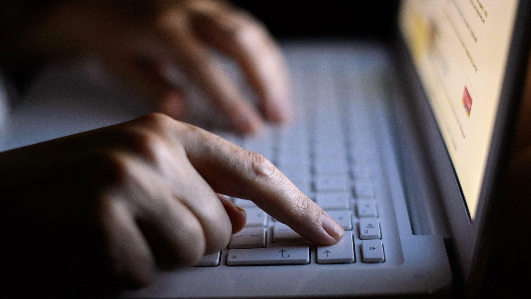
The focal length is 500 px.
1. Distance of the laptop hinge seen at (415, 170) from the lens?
28.7 cm
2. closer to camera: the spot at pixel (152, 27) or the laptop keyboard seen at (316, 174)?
the laptop keyboard seen at (316, 174)
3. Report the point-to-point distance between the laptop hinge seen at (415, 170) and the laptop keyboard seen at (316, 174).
5.9 cm
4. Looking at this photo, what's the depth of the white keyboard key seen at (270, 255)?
22.0 cm
